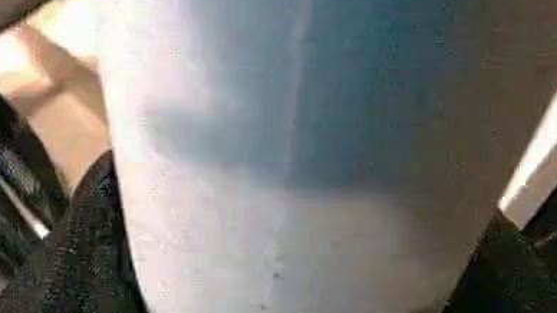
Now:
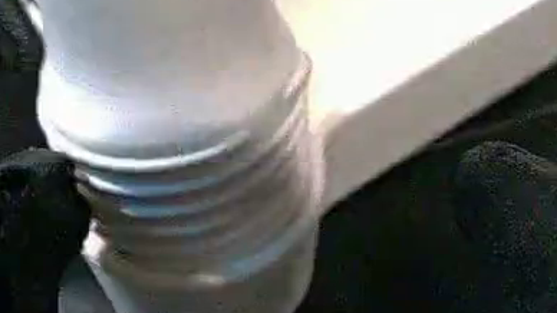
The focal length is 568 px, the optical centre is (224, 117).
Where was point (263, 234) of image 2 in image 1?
out of view
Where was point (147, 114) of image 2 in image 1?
out of view
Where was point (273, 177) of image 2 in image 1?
out of view
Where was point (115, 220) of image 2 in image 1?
on the gripper
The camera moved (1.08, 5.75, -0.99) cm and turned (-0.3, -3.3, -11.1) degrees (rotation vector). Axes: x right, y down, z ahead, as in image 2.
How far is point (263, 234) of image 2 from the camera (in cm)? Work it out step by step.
Same point in image 1: out of view, so can't triangulate
Depth by eye ≈ 10.9 cm
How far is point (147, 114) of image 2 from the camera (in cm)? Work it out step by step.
Same point in image 1: out of view, so can't triangulate
Depth by eye ≈ 8.7 cm
